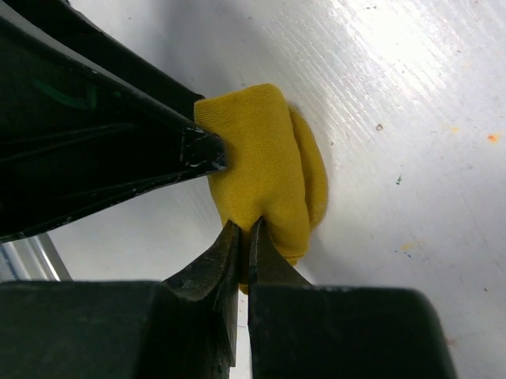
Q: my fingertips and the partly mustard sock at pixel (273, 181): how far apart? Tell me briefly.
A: The separation between the fingertips and the partly mustard sock at pixel (273, 181) measures 3.1 cm.
